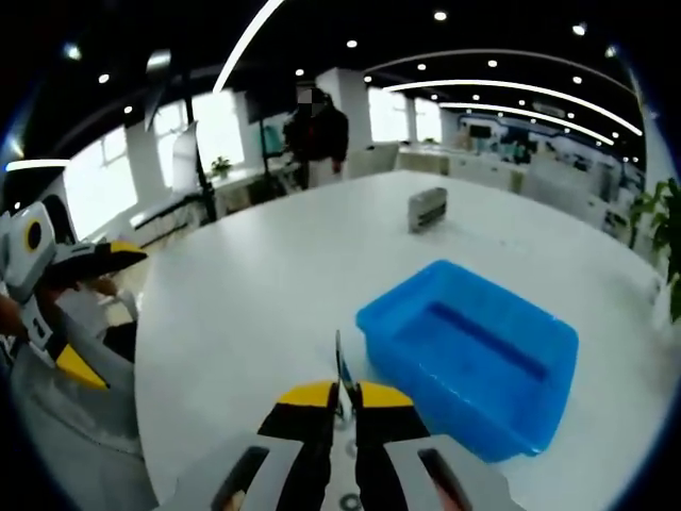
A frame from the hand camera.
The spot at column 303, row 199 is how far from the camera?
68.8 cm.
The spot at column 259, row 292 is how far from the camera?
29.5 cm.
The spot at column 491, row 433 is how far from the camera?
8.9 cm.
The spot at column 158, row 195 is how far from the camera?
272.2 cm.
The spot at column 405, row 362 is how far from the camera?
13.8 cm.
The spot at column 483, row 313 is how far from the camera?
19.0 cm.
